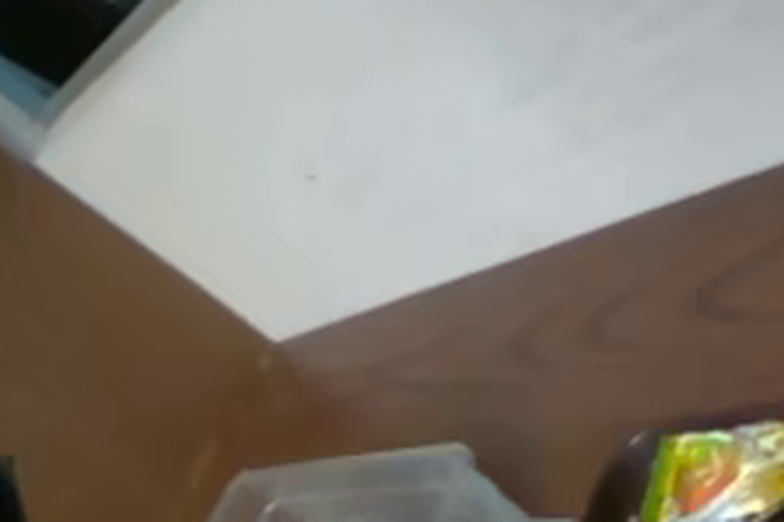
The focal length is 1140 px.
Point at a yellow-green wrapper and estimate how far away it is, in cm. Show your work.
Location: (740, 471)
Endpoints: (743, 428), (756, 518)
Span in pixels = sqrt((756 - 743)^2 + (518 - 428)^2) = 91 px
True span: about 4.7 cm
Distance = focal length * true span / span in pixels = 1140 * 4.7 / 91 = 58.9 cm
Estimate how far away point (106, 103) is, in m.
1.114
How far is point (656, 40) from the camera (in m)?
0.744
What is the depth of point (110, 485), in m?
1.196
